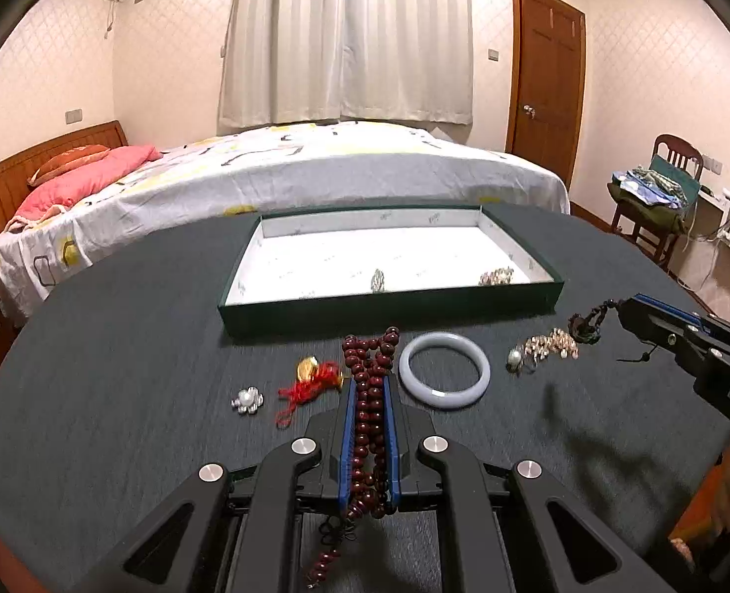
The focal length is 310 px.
<question>Note to self: check how much farther the bed seen at (266,178) is from the camera than the pearl brooch seen at (248,399).
A) 39.7 cm B) 66.0 cm</question>
<answer>A) 39.7 cm</answer>
<question>distance from camera to the door seen at (547,79)?
A) 158.7 cm B) 320.5 cm</question>
<answer>A) 158.7 cm</answer>
<question>Depth reading at the red knotted charm seen at (311,384)?
A) 20.2 cm B) 12.3 cm</question>
<answer>A) 20.2 cm</answer>
<question>Distance of the round table seen at (118,377) relative to the pearl brooch seen at (248,399)?
A) 7.3 cm B) 3.6 cm C) 14.8 cm</question>
<answer>C) 14.8 cm</answer>
<question>Can you tell how far the point at (510,400) is from the camera?
A) 19.4 cm B) 31.9 cm</question>
<answer>A) 19.4 cm</answer>
<question>Estimate depth: the round table seen at (118,377).
A) 31.1 cm B) 20.4 cm C) 47.3 cm</question>
<answer>B) 20.4 cm</answer>
<question>Estimate how far from the lens the green tray seen at (390,311) is.
A) 5.4 cm B) 25.2 cm C) 11.6 cm D) 54.6 cm</question>
<answer>B) 25.2 cm</answer>
